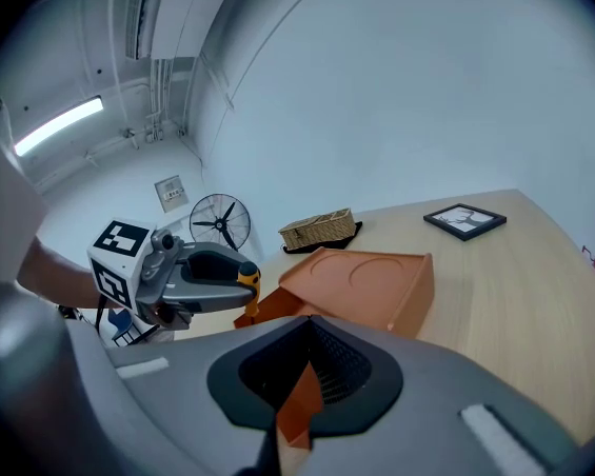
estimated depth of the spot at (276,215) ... 1531 mm
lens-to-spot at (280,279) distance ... 322 mm
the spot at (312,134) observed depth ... 855 mm
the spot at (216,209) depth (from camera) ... 1974 mm
